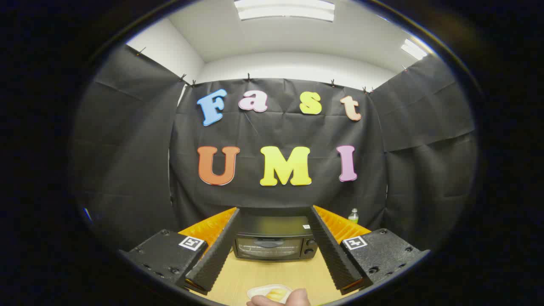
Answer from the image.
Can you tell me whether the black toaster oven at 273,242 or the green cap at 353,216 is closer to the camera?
the black toaster oven
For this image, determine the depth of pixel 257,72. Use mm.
1209 millimeters
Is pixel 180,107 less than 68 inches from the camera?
yep
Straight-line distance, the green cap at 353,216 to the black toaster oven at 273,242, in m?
0.468 meters
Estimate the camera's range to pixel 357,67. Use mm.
1304 millimeters
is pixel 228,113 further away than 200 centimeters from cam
nope
